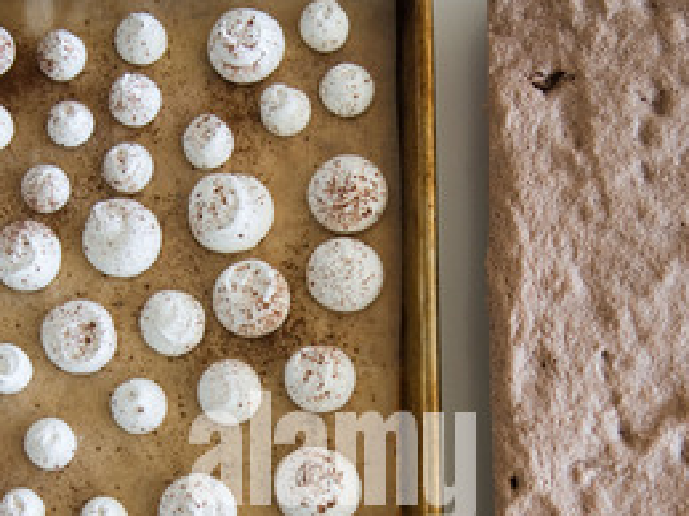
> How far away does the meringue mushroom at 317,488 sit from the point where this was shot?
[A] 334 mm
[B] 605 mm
B
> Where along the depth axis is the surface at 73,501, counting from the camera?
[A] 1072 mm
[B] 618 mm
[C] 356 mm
B
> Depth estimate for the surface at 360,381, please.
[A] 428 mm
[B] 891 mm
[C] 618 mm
C
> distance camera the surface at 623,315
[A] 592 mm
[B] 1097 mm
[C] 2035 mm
A
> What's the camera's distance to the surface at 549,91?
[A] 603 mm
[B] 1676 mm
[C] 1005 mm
A
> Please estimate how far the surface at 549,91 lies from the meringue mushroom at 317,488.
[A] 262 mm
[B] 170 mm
B
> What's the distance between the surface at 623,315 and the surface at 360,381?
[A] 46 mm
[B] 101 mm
B
